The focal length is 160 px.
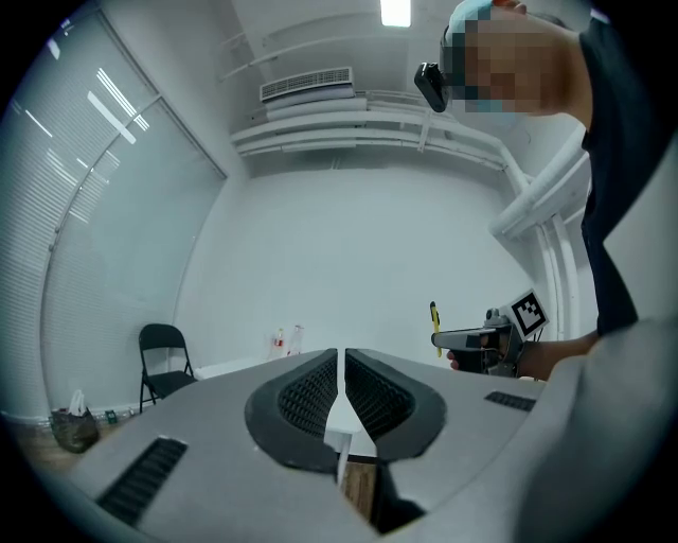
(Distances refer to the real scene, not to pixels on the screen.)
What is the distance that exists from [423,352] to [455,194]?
155.9 centimetres

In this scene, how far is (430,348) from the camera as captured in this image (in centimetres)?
98.5

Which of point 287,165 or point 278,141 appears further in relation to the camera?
point 287,165

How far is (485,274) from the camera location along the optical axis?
108.3 centimetres

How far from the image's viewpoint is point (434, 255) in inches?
47.32

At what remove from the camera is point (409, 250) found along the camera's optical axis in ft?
4.078

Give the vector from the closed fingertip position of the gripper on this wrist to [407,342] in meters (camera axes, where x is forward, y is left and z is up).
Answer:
(0.915, -0.463, -0.449)

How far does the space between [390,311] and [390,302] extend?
62 mm

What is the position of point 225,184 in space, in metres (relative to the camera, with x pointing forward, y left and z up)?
(1.494, 1.345, 1.016)

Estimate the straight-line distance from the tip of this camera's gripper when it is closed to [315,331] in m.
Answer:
1.115

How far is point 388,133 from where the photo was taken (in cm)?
123.4

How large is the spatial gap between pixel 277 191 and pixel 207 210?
80.9cm

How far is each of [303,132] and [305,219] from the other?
97.4cm

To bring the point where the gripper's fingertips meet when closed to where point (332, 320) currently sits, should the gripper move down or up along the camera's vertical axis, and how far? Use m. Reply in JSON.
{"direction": "down", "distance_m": 0.315}

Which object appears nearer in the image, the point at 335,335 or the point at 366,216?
the point at 335,335

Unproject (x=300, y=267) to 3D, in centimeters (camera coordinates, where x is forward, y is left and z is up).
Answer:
(131.7, 33.6, 2.6)

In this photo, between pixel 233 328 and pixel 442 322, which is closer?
pixel 442 322

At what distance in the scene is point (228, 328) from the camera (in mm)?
1220

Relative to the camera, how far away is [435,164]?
1539 millimetres

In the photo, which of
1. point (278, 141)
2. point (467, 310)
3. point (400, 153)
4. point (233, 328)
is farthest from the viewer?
point (400, 153)

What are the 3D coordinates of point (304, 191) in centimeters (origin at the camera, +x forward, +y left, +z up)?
(161.4, 39.0, 86.6)

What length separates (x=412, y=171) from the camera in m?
1.536

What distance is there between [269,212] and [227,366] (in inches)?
57.57

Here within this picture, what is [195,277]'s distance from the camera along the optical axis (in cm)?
129.0

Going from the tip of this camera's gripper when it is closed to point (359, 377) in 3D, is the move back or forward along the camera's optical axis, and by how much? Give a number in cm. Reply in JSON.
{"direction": "back", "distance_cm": 2.0}

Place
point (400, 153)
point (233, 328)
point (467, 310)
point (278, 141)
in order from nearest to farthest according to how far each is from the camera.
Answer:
point (467, 310) → point (233, 328) → point (278, 141) → point (400, 153)

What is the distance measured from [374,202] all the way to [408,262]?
0.673 metres
